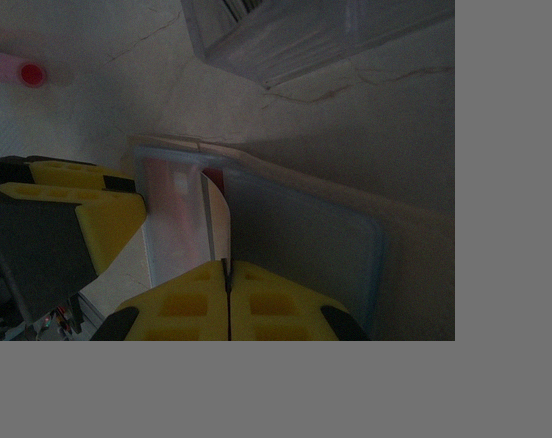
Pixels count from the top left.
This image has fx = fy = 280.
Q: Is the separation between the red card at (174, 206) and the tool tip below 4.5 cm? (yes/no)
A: No.
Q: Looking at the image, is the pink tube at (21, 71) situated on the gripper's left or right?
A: left
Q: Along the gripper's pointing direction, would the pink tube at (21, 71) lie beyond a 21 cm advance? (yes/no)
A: No.
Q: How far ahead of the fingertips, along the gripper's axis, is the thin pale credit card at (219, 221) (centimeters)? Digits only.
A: 3.5
